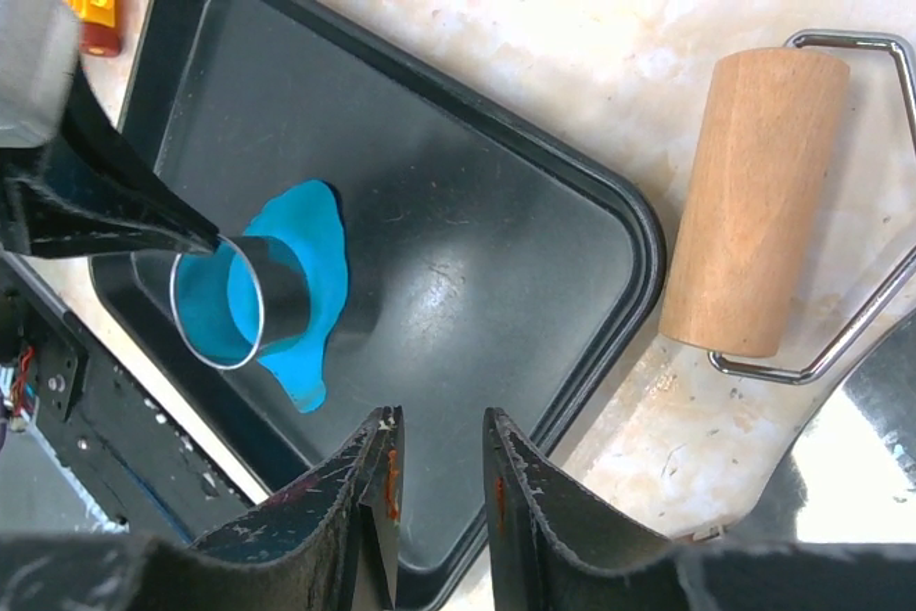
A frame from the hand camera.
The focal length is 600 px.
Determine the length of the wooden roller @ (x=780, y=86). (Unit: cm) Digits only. 9.3
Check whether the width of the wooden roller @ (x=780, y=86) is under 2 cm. no
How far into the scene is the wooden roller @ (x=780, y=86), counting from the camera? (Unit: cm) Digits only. 17.9
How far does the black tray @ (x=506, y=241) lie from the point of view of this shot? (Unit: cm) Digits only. 27.3
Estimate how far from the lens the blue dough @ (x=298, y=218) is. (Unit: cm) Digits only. 33.6
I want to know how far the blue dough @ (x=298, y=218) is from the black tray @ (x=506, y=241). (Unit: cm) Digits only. 13.0
